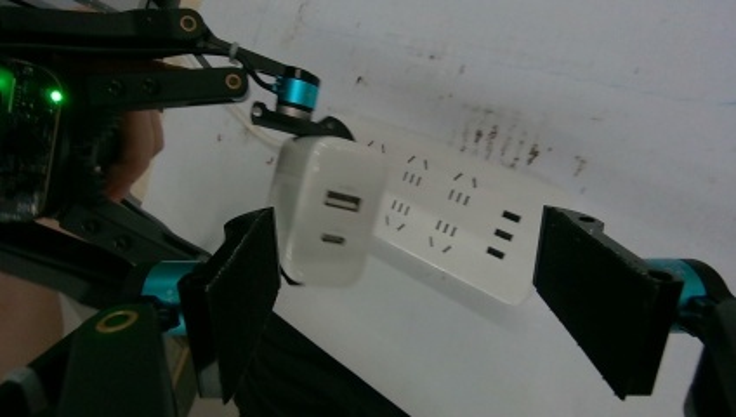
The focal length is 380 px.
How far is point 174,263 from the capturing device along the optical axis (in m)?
0.080

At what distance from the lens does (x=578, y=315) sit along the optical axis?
0.089m

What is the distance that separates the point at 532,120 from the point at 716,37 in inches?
4.54

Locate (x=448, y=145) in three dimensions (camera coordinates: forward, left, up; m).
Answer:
(0.322, -0.069, 0.053)

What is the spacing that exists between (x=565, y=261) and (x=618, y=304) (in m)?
0.020

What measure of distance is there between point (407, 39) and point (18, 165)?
1.026 ft

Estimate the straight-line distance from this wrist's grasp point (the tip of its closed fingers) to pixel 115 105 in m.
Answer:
0.100

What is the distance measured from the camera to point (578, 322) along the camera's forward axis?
8.9cm

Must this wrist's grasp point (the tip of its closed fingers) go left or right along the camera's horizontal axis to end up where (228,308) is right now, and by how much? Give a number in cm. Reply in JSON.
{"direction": "left", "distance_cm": 3.6}

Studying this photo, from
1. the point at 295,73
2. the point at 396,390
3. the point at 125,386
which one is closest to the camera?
the point at 125,386

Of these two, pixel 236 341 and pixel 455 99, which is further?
pixel 455 99

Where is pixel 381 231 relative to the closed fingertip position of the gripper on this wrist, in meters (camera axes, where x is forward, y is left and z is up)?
(0.199, -0.002, -0.013)

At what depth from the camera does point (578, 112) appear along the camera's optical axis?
0.275 metres

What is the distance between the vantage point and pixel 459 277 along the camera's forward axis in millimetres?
282

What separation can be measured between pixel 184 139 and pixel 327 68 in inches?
9.35

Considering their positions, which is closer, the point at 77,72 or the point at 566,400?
the point at 77,72

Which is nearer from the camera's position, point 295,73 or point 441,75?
point 295,73

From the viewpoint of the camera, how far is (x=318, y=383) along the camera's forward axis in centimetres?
36.4

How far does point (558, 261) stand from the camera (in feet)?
0.329

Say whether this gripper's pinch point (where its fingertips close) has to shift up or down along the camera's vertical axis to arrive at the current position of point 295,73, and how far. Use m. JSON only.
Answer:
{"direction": "up", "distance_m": 0.057}

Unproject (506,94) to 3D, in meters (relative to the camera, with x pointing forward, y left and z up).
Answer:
(0.303, -0.111, 0.091)

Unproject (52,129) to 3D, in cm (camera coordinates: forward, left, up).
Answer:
(10.1, 8.5, 2.1)

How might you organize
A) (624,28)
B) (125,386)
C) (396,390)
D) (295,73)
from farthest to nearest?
(396,390)
(624,28)
(295,73)
(125,386)

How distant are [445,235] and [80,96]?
235mm

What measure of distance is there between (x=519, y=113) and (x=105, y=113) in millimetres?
273

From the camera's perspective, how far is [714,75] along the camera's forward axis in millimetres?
239

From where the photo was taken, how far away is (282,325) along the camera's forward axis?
39.1cm
